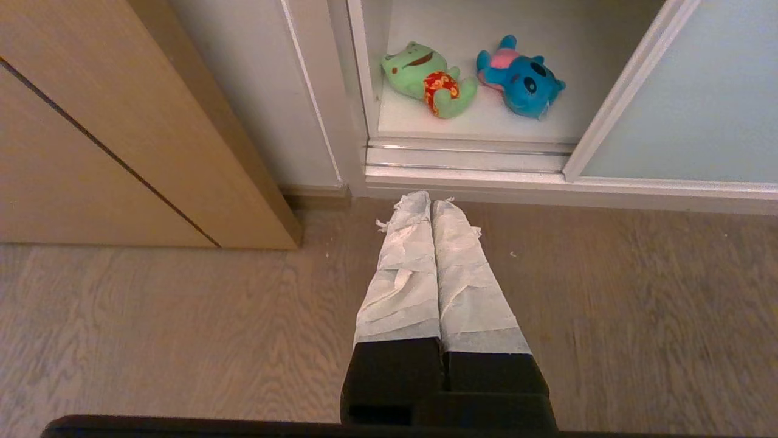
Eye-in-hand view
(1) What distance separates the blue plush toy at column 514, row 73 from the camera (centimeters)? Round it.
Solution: About 73cm
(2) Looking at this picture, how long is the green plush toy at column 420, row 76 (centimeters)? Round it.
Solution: About 18cm
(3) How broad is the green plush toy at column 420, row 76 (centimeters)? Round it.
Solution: About 10cm
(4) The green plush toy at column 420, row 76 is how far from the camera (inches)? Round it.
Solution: About 30in
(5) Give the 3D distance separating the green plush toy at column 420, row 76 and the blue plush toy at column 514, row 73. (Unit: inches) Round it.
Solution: About 7in
